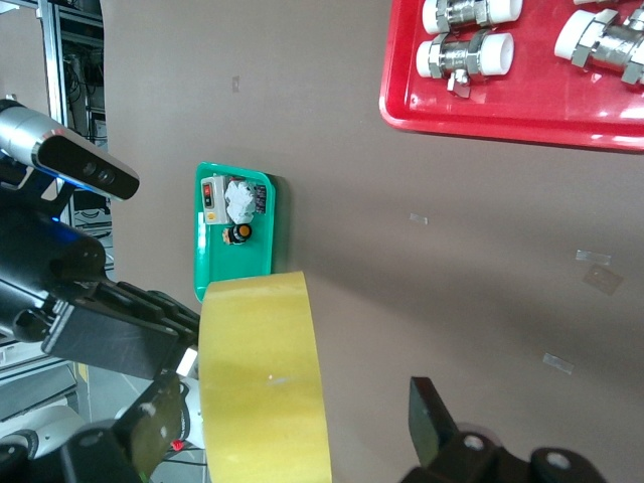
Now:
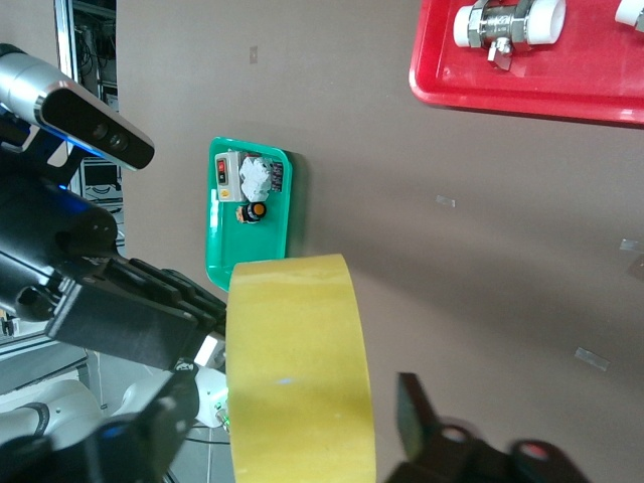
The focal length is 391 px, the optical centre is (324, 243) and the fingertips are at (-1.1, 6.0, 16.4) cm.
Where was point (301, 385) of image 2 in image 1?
[263, 383]
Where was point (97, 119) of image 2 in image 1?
[86, 158]
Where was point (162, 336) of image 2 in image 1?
[146, 349]
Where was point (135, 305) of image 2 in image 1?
[122, 323]
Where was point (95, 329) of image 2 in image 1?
[86, 345]
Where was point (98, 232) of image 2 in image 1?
[88, 259]
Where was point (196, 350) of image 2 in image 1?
[178, 362]
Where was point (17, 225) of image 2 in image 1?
[15, 255]
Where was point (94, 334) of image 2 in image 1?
[85, 349]
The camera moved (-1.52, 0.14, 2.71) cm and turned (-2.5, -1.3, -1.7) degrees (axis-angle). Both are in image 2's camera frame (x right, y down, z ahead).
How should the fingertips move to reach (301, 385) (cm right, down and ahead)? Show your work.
Match in image 1: (263, 383)
Lens distortion: small
Without the rotation = (263, 383) rotated by (2.5, 1.3, 1.7) degrees = (269, 362)
Parallax in x = 269 - 301 = -32 px
Pixels from centre = 269 - 324 = -55 px
Depth = (focal length * move right - pixels from centre * move ahead) / parallax = (391 * (-1.52) - (-55) * 2.71) / (-32) = (-594.32 - (-149.05)) / (-32) = -445.27 / (-32) = 13.9 cm
Right of the camera = (x - centre x) * depth / focal length = (301 - 324) * 13.9 / 391 = -0.8 cm
Down from the camera = (y - centre y) * depth / focal length = (385 - 243) * 13.9 / 391 = 5.0 cm
Offset = (right, down, depth) - fingertips = (-0.8, 5.0, 13.9) - (-1.1, 6.0, 16.4) = (0.3, -1.0, -2.5) cm
Between the fingers? maybe
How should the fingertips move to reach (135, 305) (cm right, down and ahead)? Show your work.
Match in image 1: (122, 323)
Lens distortion: small
Without the rotation = (122, 323) rotated by (2.5, 1.3, 1.7) degrees = (133, 299)
Parallax in y = 299 - 305 = -6 px, too small to triangulate
Depth ≈ 19.5 cm
Right of the camera = (x - centre x) * depth / focal length = (135 - 324) * 19.5 / 391 = -9.4 cm
Down from the camera = (y - centre y) * depth / focal length = (305 - 243) * 19.5 / 391 = 3.1 cm
Offset = (right, down, depth) - fingertips = (-9.4, 3.1, 19.5) - (-1.1, 6.0, 16.4) = (-8.3, -2.9, 3.1) cm
Between the fingers? no
